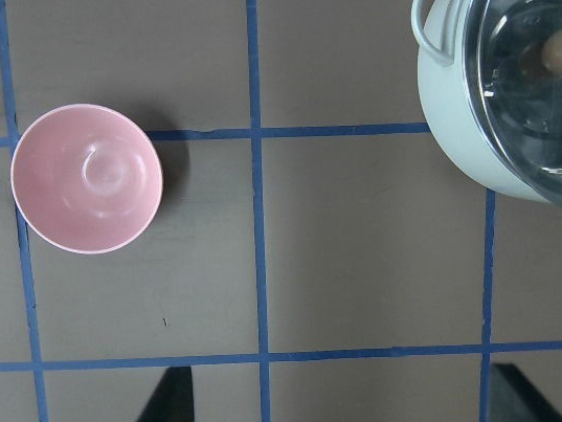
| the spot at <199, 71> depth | 48 centimetres |
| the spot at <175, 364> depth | 52 centimetres |
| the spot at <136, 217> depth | 47 centimetres |
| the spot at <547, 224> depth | 49 centimetres |
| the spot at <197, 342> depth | 52 centimetres |
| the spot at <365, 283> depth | 51 centimetres |
